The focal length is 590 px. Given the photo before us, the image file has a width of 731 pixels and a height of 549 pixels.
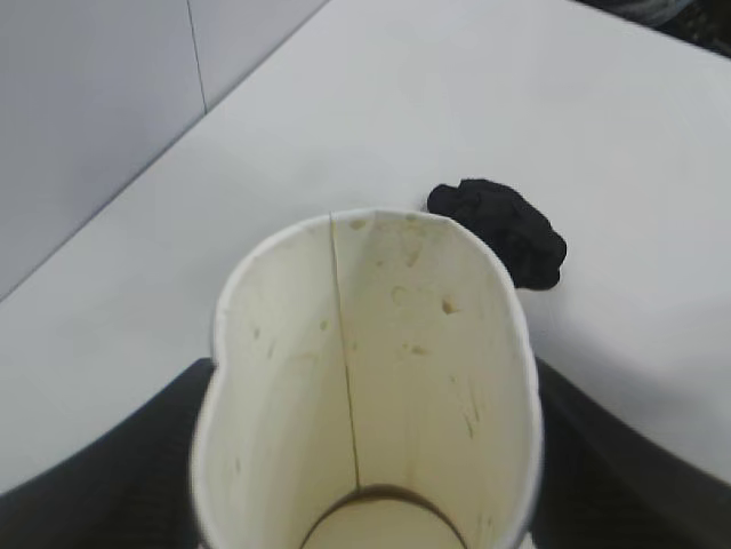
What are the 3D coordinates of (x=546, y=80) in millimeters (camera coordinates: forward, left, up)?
(608, -179, 183)

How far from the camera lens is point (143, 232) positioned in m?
0.464

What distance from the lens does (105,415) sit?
39.0 centimetres

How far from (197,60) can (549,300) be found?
0.356 m

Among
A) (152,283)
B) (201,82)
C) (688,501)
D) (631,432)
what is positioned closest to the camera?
(688,501)

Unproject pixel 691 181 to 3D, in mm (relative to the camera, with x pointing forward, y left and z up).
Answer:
(557, -300, 73)

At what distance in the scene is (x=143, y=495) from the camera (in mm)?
79

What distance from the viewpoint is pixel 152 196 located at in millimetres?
483

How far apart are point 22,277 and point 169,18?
0.733ft

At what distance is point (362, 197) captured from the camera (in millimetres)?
504

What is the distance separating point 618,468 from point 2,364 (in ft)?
1.407

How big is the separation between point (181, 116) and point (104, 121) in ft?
0.279

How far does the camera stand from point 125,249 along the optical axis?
0.455 m

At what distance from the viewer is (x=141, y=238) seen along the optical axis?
0.461 meters

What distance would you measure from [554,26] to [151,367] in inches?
21.53

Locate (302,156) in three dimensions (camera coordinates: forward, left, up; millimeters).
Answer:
(522, 62, 91)

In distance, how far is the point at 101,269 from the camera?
444mm

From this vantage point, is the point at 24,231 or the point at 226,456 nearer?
the point at 226,456

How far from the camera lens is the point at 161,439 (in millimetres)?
87

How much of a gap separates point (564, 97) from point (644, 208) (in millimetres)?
143

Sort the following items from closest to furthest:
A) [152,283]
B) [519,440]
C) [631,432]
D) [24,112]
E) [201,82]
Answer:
[631,432]
[519,440]
[24,112]
[152,283]
[201,82]

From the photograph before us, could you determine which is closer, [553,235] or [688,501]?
[688,501]

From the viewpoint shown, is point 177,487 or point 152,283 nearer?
point 177,487
